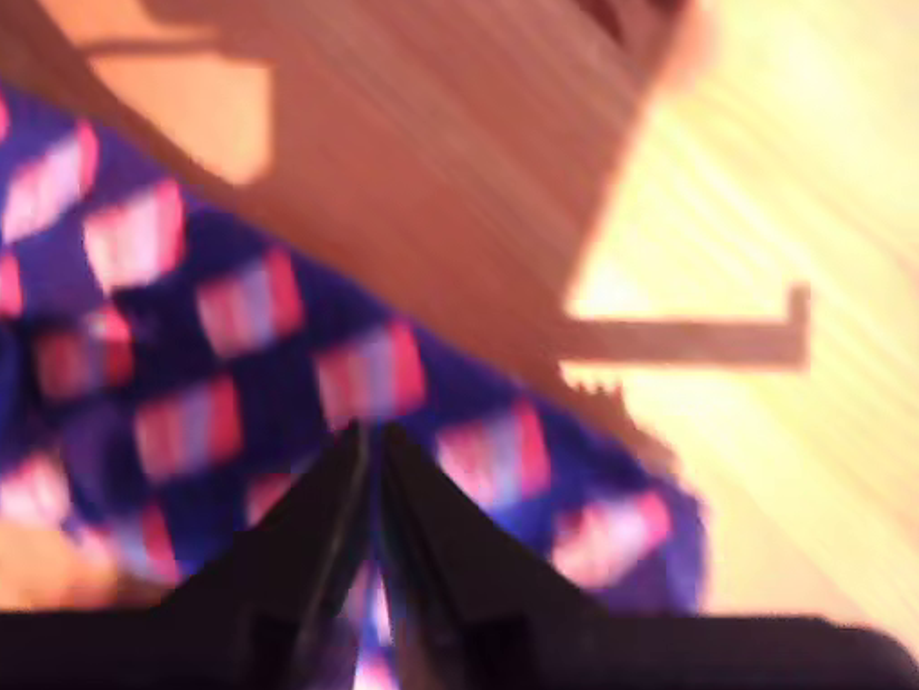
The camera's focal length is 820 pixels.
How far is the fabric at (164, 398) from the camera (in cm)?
16.6
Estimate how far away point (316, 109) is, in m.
0.181
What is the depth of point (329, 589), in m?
0.087
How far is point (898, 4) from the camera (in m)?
0.171
